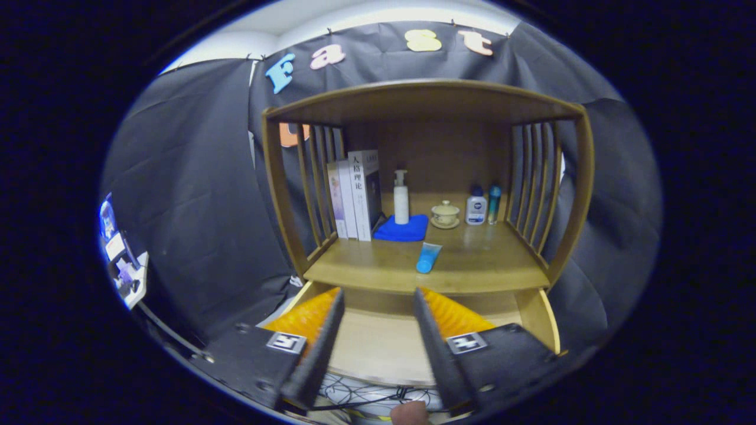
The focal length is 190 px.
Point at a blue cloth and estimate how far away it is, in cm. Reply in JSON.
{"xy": [408, 232], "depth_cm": 51.6}
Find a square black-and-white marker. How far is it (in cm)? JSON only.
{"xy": [465, 343], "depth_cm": 5.6}
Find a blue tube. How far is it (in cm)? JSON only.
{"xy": [429, 254], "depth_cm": 39.6}
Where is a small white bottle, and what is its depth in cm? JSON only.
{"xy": [476, 201], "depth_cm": 52.1}
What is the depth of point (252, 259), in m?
0.95
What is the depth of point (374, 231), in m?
0.54
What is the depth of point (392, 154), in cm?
56.2
